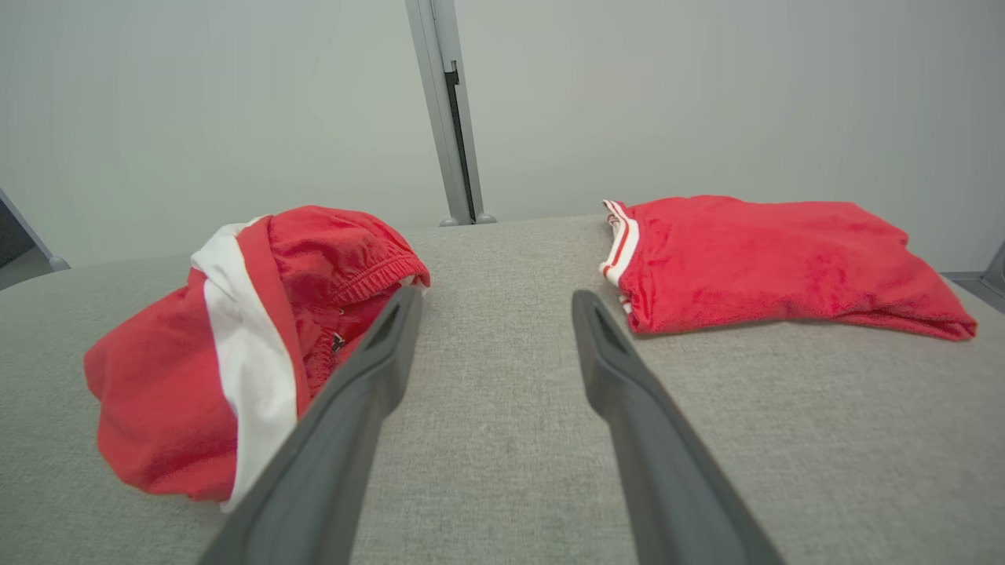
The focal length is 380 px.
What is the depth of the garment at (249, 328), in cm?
17.3
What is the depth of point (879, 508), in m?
0.147
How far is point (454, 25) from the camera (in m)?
0.550
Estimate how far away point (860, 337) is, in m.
0.219
